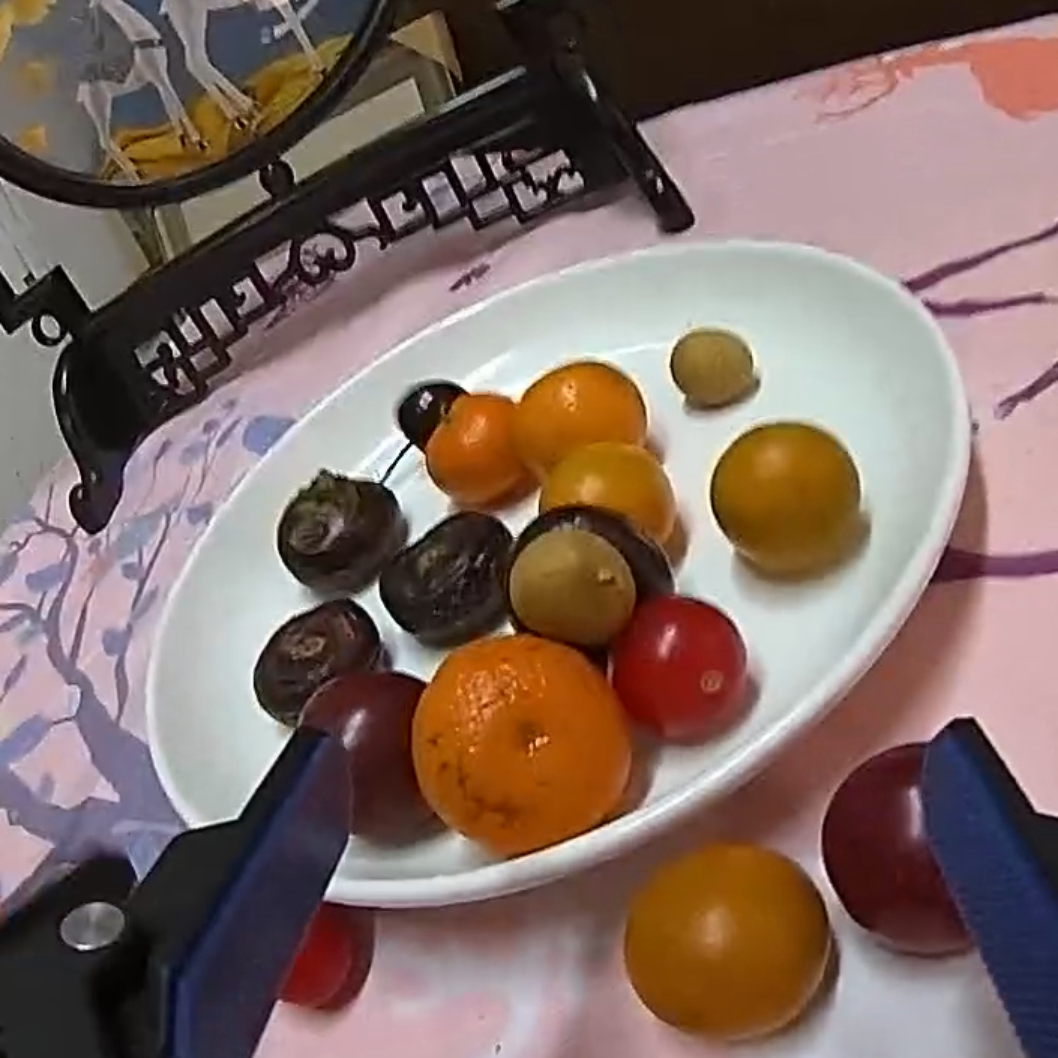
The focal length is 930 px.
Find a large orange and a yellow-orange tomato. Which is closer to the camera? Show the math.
Large orange: pixel (521, 745), depth: about 17.0 cm
Yellow-orange tomato: pixel (728, 940), depth: about 13.8 cm
Comparison: 13.8 < 17.0
Answer: yellow-orange tomato
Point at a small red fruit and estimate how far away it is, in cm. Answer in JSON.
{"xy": [330, 956], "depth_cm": 18.1}
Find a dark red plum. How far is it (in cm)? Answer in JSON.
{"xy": [887, 850], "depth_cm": 13.9}
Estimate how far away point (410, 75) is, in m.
1.124
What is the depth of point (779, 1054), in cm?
14.5
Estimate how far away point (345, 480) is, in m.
0.294
